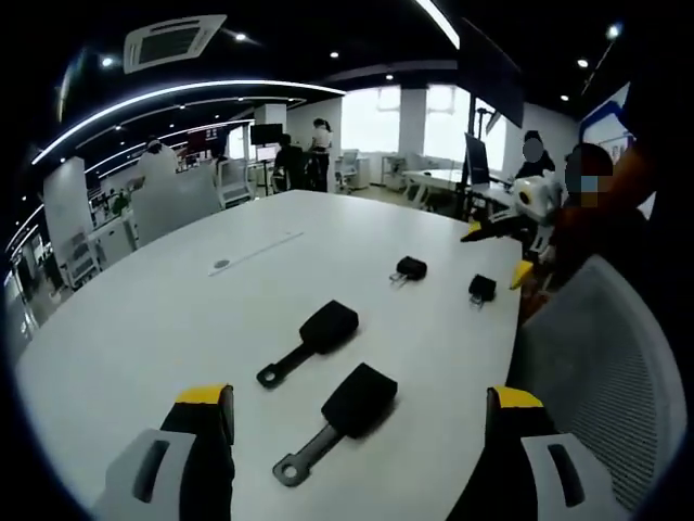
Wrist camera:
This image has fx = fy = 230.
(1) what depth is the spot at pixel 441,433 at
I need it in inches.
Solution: about 7.5in
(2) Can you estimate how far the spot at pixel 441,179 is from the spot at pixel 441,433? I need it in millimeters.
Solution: about 2304mm
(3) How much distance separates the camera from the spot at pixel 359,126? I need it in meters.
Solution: about 4.658m
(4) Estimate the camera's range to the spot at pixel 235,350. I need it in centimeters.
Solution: about 27.7cm
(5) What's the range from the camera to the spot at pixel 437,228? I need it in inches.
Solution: about 26.8in
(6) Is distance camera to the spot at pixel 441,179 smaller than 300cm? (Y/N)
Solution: Y
